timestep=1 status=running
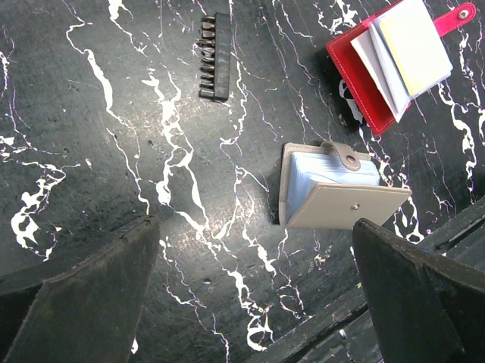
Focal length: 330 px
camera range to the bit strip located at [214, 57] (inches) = 11.7
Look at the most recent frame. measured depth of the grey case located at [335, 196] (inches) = 10.9
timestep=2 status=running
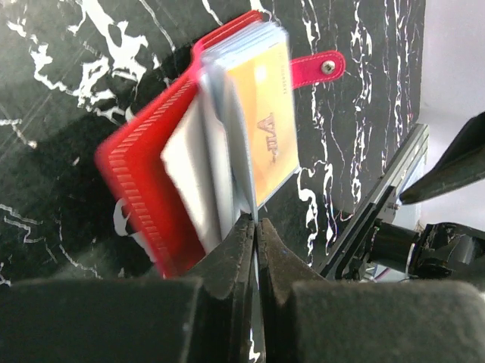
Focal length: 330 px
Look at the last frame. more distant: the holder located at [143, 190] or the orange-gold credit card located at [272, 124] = orange-gold credit card
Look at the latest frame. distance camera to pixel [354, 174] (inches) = 15.4
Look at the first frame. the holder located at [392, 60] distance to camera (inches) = 13.4
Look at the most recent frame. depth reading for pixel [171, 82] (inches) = 6.8
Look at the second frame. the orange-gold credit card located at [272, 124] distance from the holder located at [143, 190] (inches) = 3.5
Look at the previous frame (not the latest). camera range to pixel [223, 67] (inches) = 11.7
